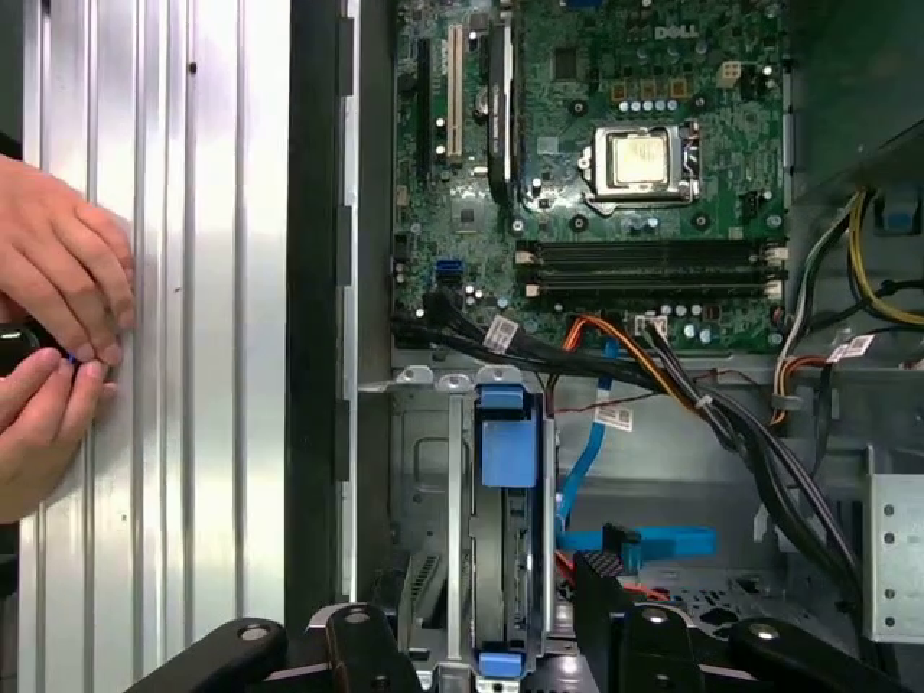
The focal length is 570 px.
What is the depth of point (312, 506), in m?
0.218
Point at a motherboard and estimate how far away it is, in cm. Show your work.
Location: (588, 145)
Edge pixels: (394, 176), (786, 176)
Apparent size = 786 - 394 = 392 px
Actual size ~ 24.7 cm
Depth = focal length * actual size / apparent size = 570 * 24.7 / 392 = 35.9 cm
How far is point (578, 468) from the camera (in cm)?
31.7
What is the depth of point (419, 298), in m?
0.373
